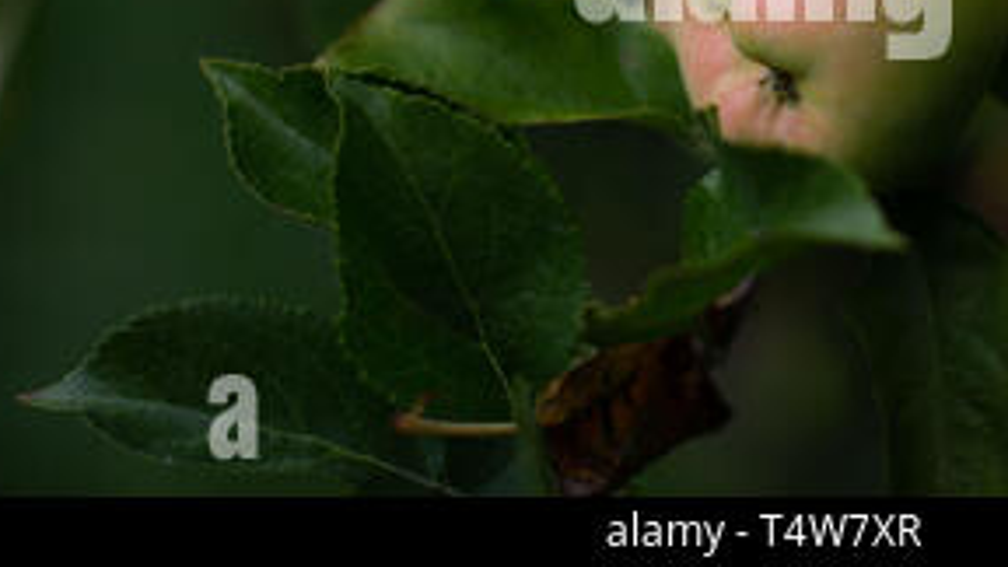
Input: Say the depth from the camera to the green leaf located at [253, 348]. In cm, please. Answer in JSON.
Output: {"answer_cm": 53.4}
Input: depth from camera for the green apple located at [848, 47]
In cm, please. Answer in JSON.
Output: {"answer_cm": 50.6}
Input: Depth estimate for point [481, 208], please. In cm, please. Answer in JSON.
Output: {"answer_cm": 51.1}
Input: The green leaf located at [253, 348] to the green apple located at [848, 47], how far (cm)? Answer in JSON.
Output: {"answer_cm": 13.8}
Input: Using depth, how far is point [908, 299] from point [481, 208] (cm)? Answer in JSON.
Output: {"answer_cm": 9.5}
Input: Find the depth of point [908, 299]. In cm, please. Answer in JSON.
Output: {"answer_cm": 54.7}
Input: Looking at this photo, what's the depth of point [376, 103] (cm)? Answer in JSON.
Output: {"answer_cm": 50.1}
